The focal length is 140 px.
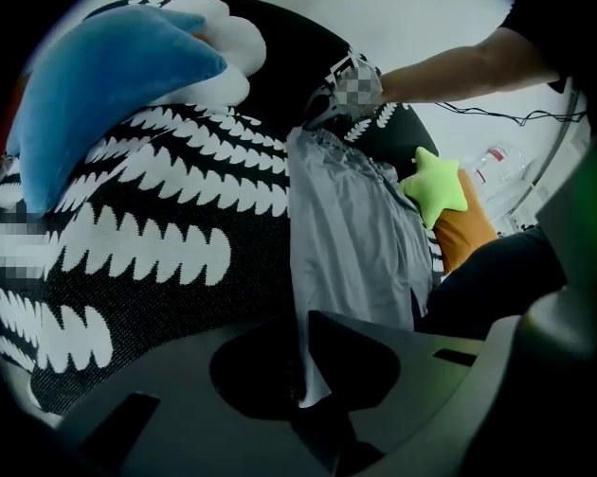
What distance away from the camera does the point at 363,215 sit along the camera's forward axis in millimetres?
237

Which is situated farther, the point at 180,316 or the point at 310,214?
the point at 310,214

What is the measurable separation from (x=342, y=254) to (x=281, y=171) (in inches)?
5.21

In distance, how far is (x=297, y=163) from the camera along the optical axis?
0.689ft

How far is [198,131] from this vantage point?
12.0 cm

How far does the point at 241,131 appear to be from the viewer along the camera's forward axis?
17.6cm

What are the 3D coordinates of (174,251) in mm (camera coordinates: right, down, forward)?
(-84, 9, 80)

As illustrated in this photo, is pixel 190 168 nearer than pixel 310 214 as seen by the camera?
Yes

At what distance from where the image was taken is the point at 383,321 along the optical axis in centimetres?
15.6

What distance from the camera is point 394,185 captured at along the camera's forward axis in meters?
0.389

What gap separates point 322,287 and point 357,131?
0.517 m

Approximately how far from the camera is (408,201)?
14.62 inches

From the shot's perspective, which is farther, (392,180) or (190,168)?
(392,180)

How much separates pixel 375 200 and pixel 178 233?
1.065ft

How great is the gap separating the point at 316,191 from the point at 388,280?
16.2 cm

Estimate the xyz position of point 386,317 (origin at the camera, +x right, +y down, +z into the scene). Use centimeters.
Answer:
(11.7, 10.6, 15.9)

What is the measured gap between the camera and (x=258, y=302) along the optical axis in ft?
0.331
